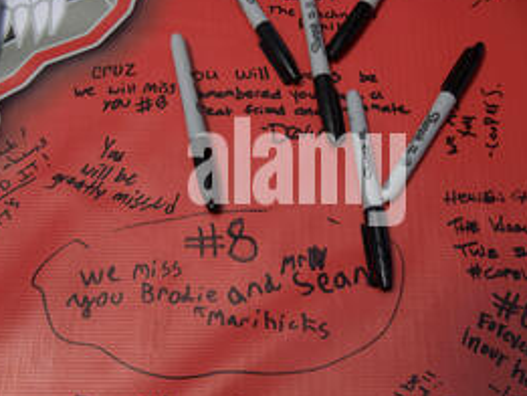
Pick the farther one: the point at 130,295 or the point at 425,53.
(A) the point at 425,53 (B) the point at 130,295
A

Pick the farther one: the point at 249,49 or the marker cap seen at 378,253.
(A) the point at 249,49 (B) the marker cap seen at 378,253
A

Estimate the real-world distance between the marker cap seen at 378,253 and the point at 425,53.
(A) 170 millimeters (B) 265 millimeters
A

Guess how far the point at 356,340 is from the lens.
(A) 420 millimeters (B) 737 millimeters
A

